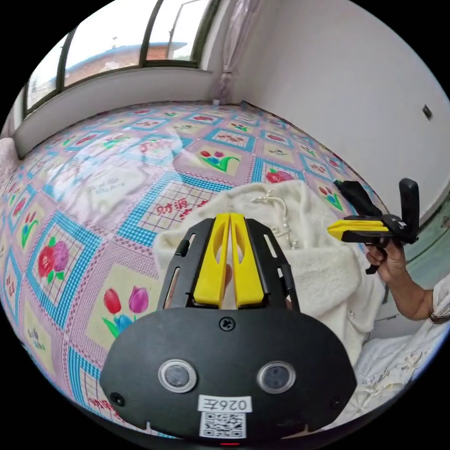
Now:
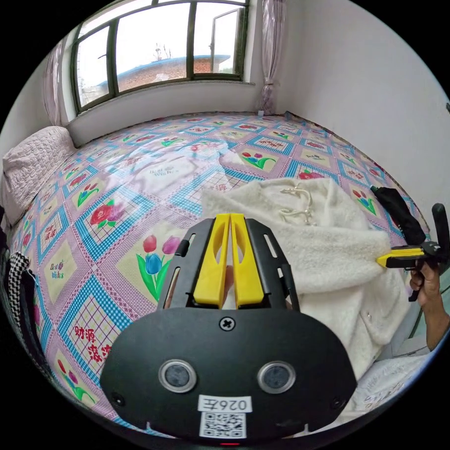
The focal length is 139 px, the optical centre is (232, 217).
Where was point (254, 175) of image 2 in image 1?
[218, 182]
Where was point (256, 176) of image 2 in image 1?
[220, 183]
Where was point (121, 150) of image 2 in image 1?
[60, 158]
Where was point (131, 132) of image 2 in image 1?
[72, 133]
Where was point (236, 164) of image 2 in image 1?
[195, 168]
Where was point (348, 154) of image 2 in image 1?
[308, 146]
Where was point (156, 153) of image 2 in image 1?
[97, 160]
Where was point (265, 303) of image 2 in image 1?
on the gripper
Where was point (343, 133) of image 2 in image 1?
[302, 124]
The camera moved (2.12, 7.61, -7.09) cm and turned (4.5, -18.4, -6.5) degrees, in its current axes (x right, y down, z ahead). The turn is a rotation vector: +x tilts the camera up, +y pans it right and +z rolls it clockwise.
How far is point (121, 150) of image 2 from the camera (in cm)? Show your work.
Match in image 1: (60, 158)
Lens distortion: too large to triangulate
Estimated depth ≈ 62.9 cm
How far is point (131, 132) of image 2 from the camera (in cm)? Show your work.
Match in image 1: (72, 133)
Lens distortion: too large to triangulate
Estimated depth ≈ 89.3 cm
